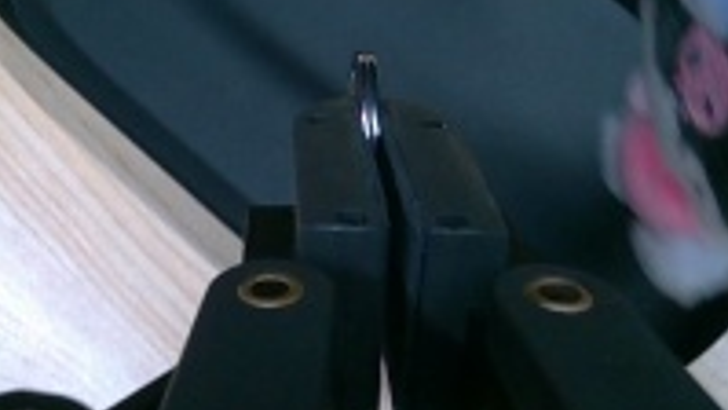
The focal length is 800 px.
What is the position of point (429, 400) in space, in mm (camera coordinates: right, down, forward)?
(7, 20, 84)

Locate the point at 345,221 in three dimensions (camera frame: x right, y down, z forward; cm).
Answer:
(-0.2, 0.2, 8.1)

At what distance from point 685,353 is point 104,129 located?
0.644 ft

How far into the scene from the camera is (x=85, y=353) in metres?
0.257

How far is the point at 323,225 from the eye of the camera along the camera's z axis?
80 millimetres

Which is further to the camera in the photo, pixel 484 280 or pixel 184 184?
pixel 184 184

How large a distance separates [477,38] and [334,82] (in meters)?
0.050

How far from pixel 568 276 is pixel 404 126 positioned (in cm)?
3.1

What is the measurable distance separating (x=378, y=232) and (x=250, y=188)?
187mm

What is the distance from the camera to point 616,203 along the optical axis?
0.256 meters

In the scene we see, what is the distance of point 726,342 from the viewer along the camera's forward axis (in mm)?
252

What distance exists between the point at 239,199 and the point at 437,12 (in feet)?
0.303

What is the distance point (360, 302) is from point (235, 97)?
0.645 ft

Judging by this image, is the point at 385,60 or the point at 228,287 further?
the point at 385,60

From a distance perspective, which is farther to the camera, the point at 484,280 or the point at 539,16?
the point at 539,16

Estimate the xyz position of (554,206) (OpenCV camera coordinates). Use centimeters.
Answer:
(6.0, 0.0, 25.8)

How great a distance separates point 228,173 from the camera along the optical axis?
0.866 feet

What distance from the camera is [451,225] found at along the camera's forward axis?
81 millimetres

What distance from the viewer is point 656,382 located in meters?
0.065

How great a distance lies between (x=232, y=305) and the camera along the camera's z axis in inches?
2.82

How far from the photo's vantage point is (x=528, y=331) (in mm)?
70
